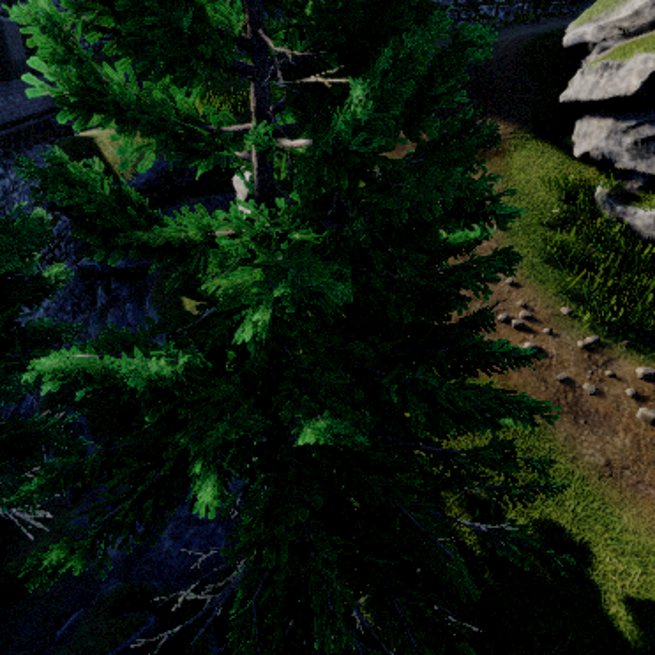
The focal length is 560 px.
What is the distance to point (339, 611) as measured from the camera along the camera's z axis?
3.84 metres

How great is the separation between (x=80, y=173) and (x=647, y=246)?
499 inches

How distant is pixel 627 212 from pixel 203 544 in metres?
11.6

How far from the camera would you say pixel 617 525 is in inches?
329

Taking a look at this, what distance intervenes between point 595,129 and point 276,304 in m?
13.0

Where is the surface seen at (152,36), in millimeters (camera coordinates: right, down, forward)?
(-1129, -1886, 3440)

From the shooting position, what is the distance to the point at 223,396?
4.09m

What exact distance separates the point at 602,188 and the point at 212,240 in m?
11.7

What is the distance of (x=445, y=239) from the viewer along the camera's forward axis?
6057 mm

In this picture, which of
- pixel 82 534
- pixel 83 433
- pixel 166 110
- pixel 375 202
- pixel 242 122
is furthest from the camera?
pixel 242 122

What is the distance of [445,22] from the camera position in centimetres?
302

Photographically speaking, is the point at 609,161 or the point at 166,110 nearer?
the point at 166,110

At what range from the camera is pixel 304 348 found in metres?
4.59

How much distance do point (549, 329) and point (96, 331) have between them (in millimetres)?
13389

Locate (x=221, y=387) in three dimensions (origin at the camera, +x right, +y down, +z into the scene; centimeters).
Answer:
(-75, 40, 403)

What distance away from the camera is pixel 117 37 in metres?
3.90

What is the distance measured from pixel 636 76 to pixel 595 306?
490 centimetres

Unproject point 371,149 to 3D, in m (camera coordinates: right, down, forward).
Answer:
(0.30, -1.24, 3.80)

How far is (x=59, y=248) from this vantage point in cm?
2334

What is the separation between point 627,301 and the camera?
12.2 m

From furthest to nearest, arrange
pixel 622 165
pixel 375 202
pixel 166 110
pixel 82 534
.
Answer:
pixel 622 165 → pixel 82 534 → pixel 375 202 → pixel 166 110

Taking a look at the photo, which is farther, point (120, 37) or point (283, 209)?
point (283, 209)

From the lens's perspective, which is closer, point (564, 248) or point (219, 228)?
point (219, 228)
